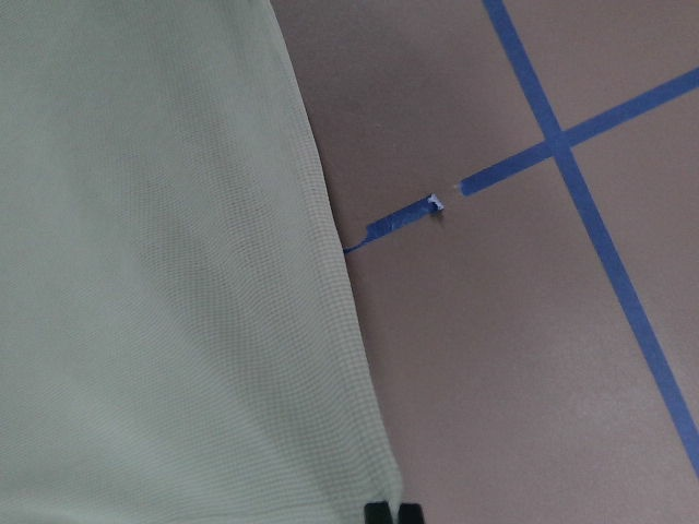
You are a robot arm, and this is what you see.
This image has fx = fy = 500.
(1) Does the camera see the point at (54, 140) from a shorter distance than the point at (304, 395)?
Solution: no
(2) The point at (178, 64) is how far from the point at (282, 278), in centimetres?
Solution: 15.6
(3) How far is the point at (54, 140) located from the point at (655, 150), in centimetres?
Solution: 35.8
